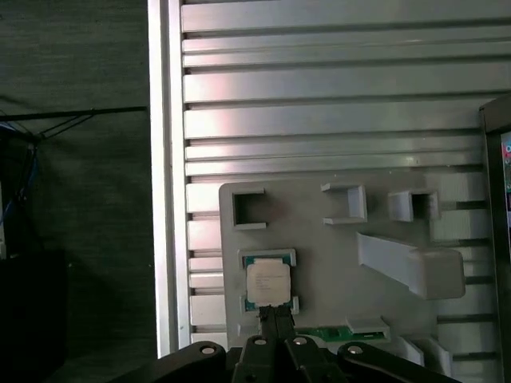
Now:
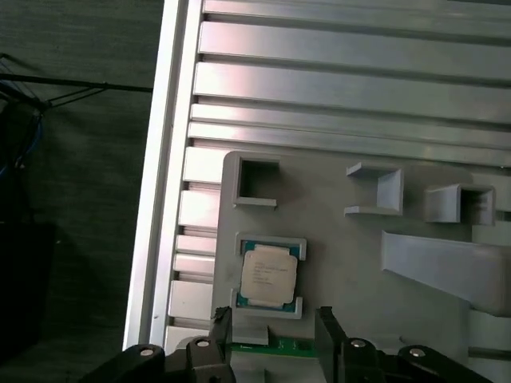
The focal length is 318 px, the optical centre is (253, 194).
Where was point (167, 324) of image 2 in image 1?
[191, 332]
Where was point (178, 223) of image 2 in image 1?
[188, 249]
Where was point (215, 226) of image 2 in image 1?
[219, 247]
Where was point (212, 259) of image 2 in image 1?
[221, 274]
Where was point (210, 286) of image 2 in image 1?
[222, 296]
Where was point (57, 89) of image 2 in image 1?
[47, 121]
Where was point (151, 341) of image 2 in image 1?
[180, 348]
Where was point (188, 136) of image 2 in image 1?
[185, 174]
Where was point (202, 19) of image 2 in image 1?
[183, 73]
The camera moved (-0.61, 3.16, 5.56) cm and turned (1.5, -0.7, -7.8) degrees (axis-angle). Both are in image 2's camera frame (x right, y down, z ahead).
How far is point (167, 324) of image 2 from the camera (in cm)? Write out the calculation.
In image 1: (191, 332)
Lens distortion: small
Corrected for the turn = (191, 332) rotated by (-1.5, 0.7, 7.8) degrees = (175, 332)
Shift in x = 175 - 167 = 8 px, too small to triangulate
Depth ≈ 27.7 cm
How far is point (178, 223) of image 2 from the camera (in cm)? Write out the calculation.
In image 1: (188, 249)
Lens distortion: small
Corrected for the turn = (188, 249) rotated by (-1.5, 0.7, 7.8) degrees = (184, 248)
Shift in y = 248 - 223 = 25 px
Pixels from centre = 248 - 194 = 54 px
Depth = (focal length · move down - pixels from centre · move ahead) / shift = (318 · 3.16 - 54 · 5.56) / 25 = (1004.88 - 300.24) / 25 = 704.64 / 25 = 28.2 cm
